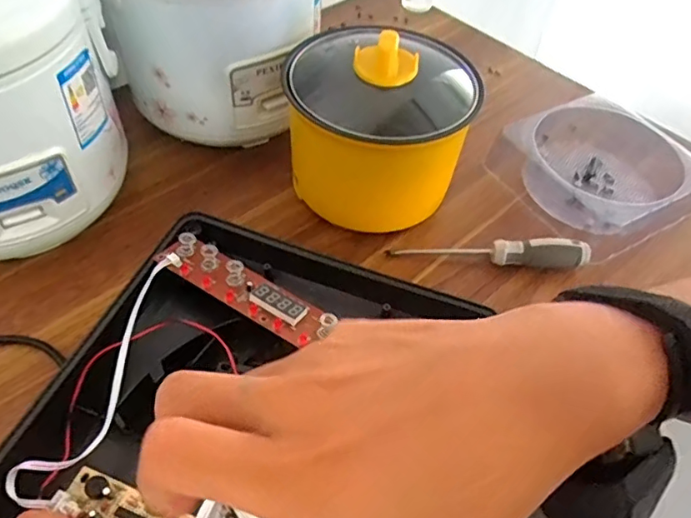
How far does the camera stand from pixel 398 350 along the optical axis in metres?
0.177

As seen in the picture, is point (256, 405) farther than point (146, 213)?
No

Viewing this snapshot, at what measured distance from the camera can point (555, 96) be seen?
0.732 metres

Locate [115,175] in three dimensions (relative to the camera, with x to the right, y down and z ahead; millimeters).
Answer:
(-207, -75, 486)

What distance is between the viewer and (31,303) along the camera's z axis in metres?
0.446

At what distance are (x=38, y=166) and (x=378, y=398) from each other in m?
0.357

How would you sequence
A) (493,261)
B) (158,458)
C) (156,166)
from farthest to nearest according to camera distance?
(156,166) > (493,261) > (158,458)

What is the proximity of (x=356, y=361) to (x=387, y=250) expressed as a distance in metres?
0.337

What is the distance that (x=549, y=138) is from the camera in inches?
25.16

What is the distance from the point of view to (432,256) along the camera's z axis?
1.658 ft

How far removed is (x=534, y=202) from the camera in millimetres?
562

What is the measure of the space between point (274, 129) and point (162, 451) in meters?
0.452

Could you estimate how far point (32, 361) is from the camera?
0.416 metres

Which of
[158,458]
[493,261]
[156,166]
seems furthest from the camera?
[156,166]

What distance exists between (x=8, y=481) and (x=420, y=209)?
38.4cm

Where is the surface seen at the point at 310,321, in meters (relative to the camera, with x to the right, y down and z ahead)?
(-0.025, 0.046, 0.391)

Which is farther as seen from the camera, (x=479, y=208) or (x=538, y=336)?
(x=479, y=208)

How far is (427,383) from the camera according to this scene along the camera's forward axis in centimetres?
16.5

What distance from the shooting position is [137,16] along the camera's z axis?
46.6 cm

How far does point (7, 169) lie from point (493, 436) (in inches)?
15.43

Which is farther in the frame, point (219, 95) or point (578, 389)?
point (219, 95)

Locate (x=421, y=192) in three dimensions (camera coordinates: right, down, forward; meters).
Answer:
(0.072, -0.063, 0.512)
